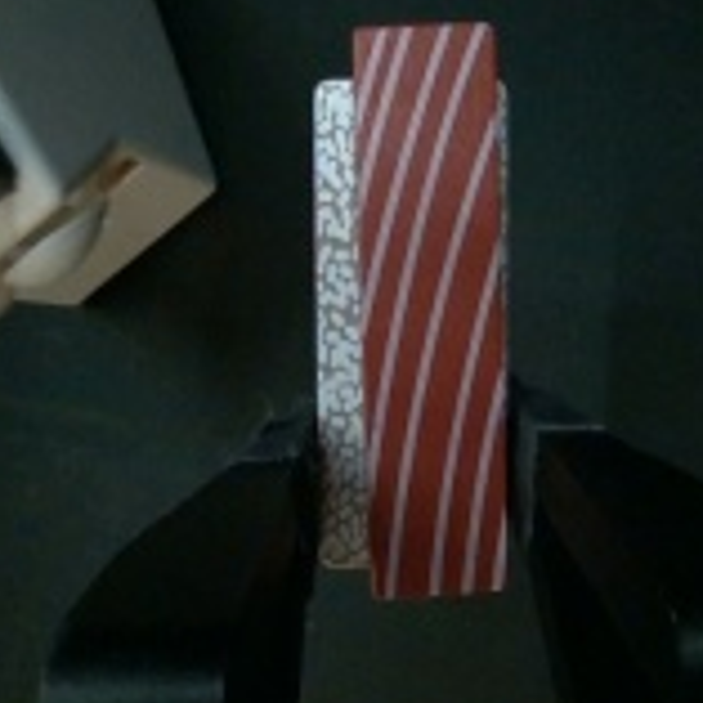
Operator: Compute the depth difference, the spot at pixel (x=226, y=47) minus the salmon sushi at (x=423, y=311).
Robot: That's about 5.8 in.
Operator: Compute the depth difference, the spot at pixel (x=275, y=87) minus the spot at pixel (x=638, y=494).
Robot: That's about 6.6 in.
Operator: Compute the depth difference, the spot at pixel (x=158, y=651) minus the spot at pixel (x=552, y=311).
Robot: That's about -6.5 in.
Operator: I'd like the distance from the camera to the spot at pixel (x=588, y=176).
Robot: 9.1 in or so.
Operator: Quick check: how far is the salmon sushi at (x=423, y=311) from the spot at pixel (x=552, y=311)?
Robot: About 5.1 in apart.
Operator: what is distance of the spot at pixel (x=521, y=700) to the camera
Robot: 9.5 in.
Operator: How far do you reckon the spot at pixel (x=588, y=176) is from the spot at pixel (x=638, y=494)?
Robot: Around 6.1 in, point to point.
